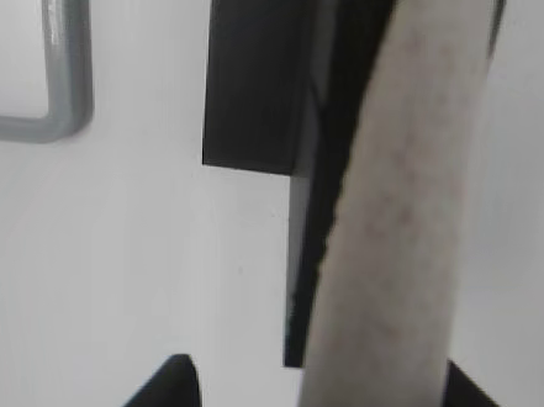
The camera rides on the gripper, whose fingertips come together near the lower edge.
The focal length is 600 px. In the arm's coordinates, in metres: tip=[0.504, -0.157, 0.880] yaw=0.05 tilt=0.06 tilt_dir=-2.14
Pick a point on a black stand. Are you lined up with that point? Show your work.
Black stand: at (255, 85)
Going straight down, the gripper lands at: (306, 400)
Error right in the image ≈ -0.018 m
Error up in the image ≈ 0.044 m
Image right, in the arm's axes = (cos(yaw), sin(yaw)) = (cos(0.05), sin(0.05)) = (0.999, 0.050)
Image up, in the arm's axes = (-sin(yaw), cos(yaw)) = (-0.050, 0.999)
Move = error right × image right + error up × image up = -0.018 × (0.999, 0.050) + 0.044 × (-0.050, 0.999) = (-0.020, 0.043) m
Target = tip + move = (0.504, -0.157) + (-0.020, 0.043) = (0.484, -0.114) m
Distance to move = √((-0.020)² + 0.043²) = 0.047 m
Lined up (within 0.02 m)? 0.047 ≥ 0.02, so no
